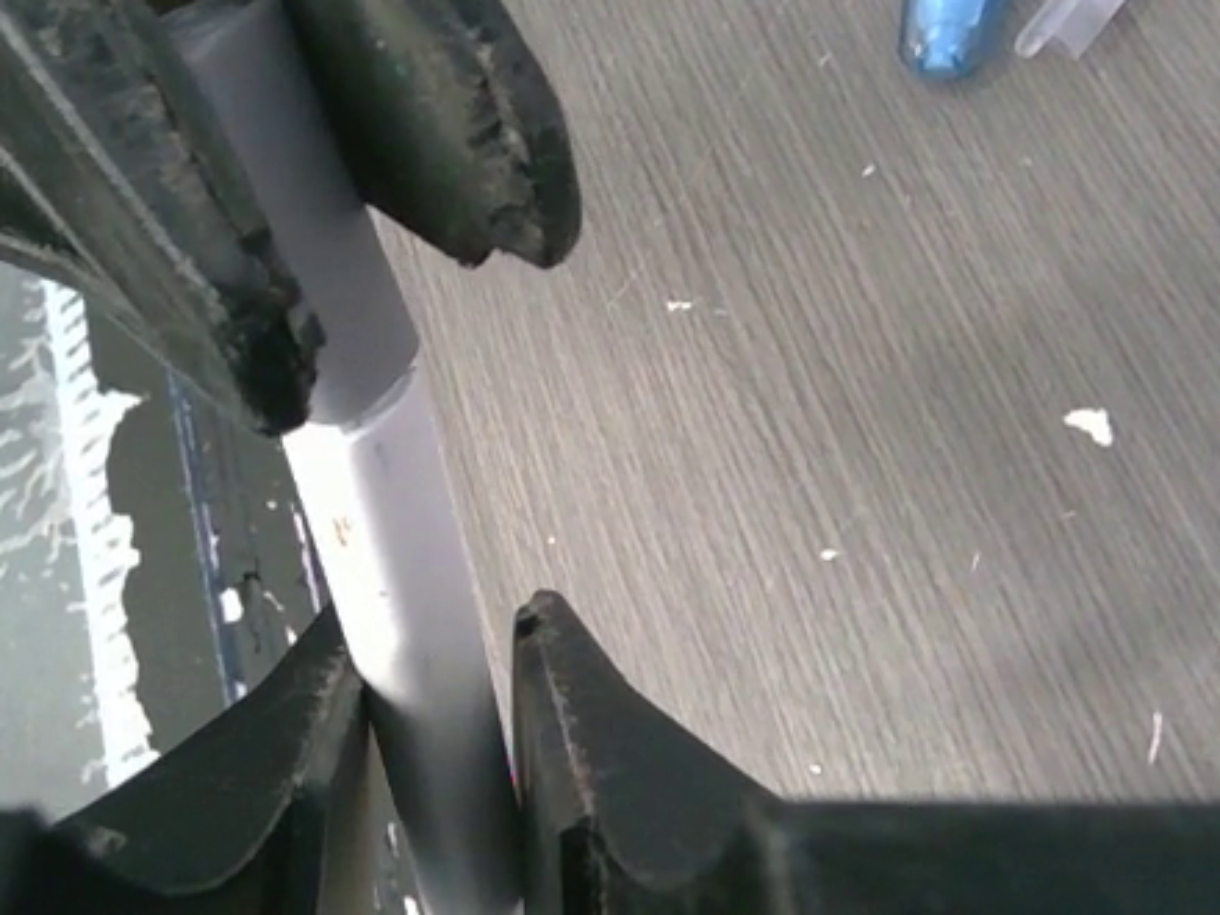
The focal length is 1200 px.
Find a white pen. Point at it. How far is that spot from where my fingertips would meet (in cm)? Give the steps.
Where the fingertips would meet: pixel (443, 615), depth ≈ 14.9 cm
White pen: pixel (414, 569), depth ≈ 10.6 cm
Forward = object depth - fingertip depth = 10.6 - 14.9 = -4.3 cm
Right of the fingertips ≈ -0.2 cm
Down from the fingertips ≈ -0.9 cm
Straight-line distance = sqrt(forward^2 + right^2 + down^2) = sqrt((-4.3)^2 + (-0.2)^2 + (-0.9)^2) = 4.4 cm
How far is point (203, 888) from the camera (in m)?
0.062
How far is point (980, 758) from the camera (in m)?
0.253
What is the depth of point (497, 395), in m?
0.350
